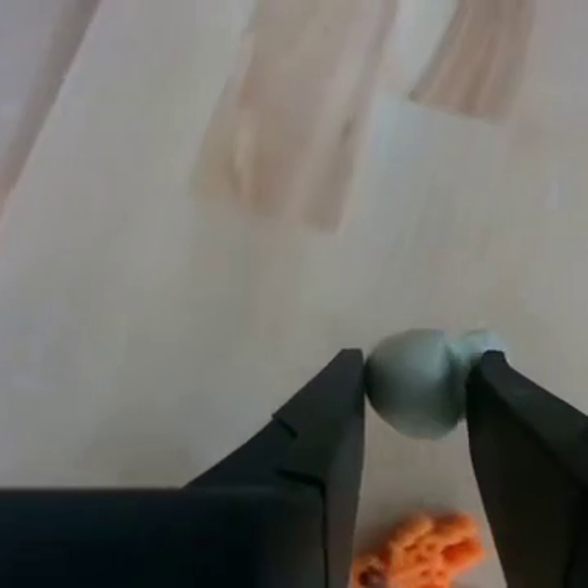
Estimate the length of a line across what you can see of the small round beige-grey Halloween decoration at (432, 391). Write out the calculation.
Real span ~ 2.0 cm
Endpoints: (431, 438), (434, 331)
Span in the image = sqrt((434 - 431)**2 + (438 - 331)**2) = 107 px
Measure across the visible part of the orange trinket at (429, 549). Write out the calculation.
Real span ~ 2.8 cm
Endpoints: (368, 549), (484, 549)
Span in the image = 484 - 368 = 116 px
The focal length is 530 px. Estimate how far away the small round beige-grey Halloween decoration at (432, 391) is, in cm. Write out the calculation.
Depth = focal length * real span / span in the image = 530 * 2.0 / 107 = 9.9 cm
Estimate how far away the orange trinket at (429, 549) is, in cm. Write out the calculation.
Depth = focal length * real span / span in the image = 530 * 2.8 / 116 = 12.8 cm
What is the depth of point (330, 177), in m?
0.153
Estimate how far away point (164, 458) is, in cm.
12.9
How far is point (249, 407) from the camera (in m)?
0.134
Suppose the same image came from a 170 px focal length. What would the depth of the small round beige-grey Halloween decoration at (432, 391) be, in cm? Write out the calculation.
Depth = focal length * real span / span in the image = 170 * 2.0 / 107 = 3.2 cm
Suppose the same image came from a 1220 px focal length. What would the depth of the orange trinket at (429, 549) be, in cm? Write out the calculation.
Depth = focal length * real span / span in the image = 1220 * 2.8 / 116 = 29.4 cm
